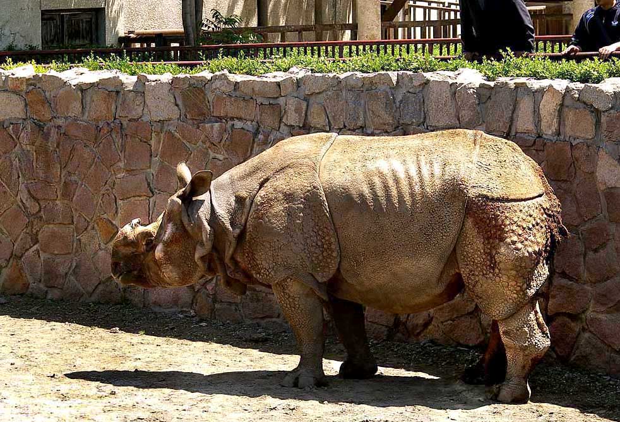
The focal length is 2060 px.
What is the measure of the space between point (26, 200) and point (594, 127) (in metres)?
7.24

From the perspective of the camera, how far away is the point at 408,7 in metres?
45.9

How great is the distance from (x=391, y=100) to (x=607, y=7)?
2501 mm

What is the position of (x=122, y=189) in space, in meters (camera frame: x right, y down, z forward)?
(-1.70, -0.19, 18.69)

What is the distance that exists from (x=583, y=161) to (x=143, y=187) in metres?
5.44

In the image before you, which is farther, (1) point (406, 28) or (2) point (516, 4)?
(1) point (406, 28)

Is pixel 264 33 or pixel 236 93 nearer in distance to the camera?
pixel 236 93

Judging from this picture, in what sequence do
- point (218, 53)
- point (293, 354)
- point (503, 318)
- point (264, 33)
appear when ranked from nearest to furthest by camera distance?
point (503, 318)
point (293, 354)
point (218, 53)
point (264, 33)

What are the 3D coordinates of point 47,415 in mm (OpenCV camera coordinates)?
(-1632, 1267, 12789)

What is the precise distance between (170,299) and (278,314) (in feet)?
4.54

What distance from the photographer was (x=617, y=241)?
557 inches

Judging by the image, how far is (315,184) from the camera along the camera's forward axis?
13379 mm

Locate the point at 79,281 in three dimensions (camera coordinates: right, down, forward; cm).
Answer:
(-217, 66, 1939)

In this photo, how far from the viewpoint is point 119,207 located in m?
18.8

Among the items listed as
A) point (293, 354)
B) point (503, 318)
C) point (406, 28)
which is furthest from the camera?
point (406, 28)

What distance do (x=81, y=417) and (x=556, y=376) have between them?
3.59 metres

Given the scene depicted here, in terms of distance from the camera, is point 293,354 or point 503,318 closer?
point 503,318

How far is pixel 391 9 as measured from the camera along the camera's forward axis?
130 ft

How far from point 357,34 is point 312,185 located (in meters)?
23.1

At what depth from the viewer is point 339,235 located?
525 inches

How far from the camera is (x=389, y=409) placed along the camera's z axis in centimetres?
1296

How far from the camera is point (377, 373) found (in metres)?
15.0

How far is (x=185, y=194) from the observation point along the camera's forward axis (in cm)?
1398
